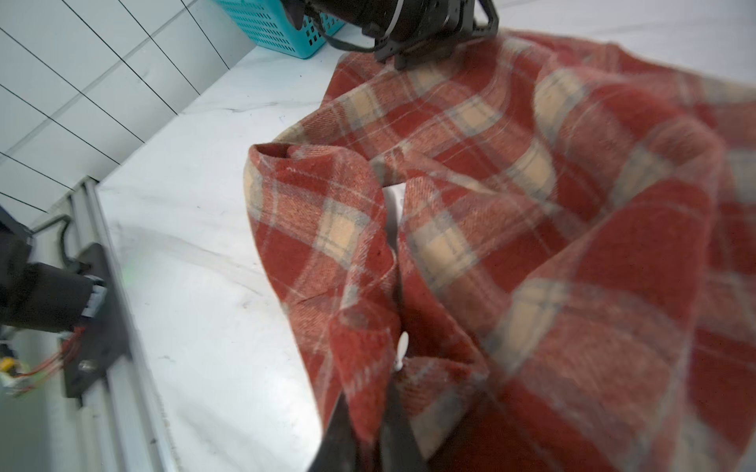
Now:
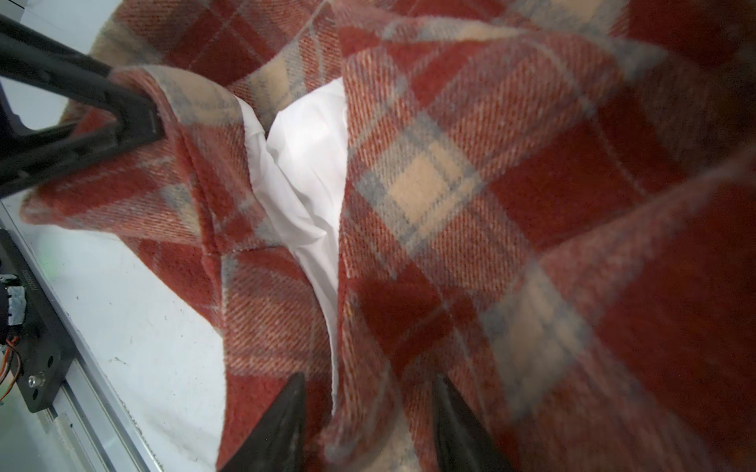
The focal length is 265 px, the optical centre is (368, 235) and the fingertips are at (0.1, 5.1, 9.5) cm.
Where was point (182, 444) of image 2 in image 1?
[205, 437]
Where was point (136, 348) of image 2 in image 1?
[188, 349]
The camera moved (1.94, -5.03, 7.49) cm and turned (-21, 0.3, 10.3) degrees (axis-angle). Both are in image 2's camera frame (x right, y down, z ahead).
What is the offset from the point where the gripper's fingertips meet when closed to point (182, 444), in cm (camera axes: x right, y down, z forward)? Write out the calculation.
Same point in image 1: (205, 437)
Lens distortion: small
With the camera's turn undone = (205, 437) rotated by (21, -0.3, -10.3) degrees = (257, 333)
Disparity in y = 333 − 444 = -111 px
Pixels from centre = 333 − 235 = 98 px
Depth = (focal length × move down − pixels from centre × move ahead) / disparity = (265 × (-5.03) − 98 × 7.49) / (-111) = (-1332.95 − 734.02) / (-111) = -2066.97 / (-111) = 18.6 cm
Right of the camera ≈ -13.1 cm
Down from the camera ≈ 13.8 cm
From the fingertips = (right, down, depth) − fingertips = (-13.1, 13.8, 18.6) − (0.1, 5.1, 9.5) = (-13.2, 8.7, 9.1) cm
Between the fingers? no
